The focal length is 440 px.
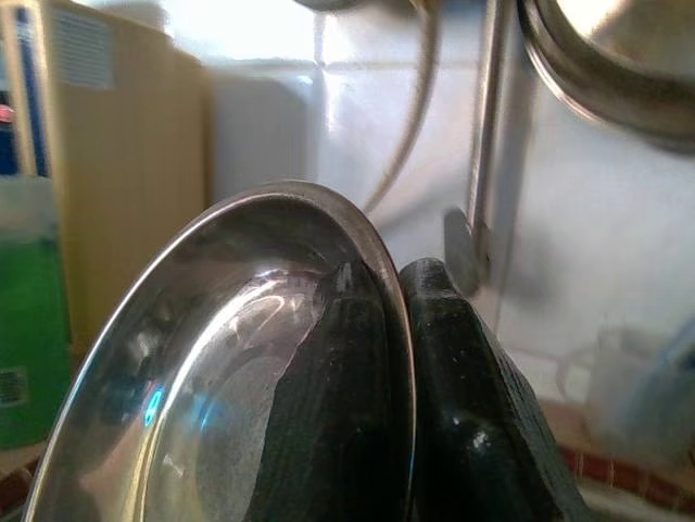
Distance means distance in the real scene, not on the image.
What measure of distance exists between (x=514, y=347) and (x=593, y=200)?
0.136m

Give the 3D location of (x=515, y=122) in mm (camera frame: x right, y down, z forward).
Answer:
(131, -103, 341)

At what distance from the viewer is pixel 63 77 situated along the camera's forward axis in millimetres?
305

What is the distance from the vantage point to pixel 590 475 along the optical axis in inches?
11.48

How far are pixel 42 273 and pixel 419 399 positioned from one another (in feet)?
0.959

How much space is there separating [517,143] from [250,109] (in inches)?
10.10

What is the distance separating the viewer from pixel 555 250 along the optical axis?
0.350 m

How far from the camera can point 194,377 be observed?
17.9cm

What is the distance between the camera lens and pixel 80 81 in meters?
0.316

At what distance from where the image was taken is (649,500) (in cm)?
27.3

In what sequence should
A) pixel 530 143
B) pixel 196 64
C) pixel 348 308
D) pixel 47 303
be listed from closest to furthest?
pixel 348 308, pixel 47 303, pixel 530 143, pixel 196 64

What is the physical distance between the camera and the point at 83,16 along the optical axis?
311 mm

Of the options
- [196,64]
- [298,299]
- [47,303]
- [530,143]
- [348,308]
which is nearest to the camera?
[348,308]

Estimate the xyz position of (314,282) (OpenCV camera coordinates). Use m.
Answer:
(-0.012, 0.010, 0.157)

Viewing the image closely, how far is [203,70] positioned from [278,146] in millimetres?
117

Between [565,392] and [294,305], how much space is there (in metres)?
0.298

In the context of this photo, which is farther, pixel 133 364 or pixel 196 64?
pixel 196 64

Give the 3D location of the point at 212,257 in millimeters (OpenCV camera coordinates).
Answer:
(-53, 1, 172)

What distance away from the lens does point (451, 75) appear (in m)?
0.352

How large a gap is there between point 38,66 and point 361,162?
0.808ft

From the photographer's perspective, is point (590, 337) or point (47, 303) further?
point (590, 337)

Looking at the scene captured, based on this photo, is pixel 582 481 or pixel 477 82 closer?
pixel 582 481

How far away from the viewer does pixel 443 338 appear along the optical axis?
0.069 metres
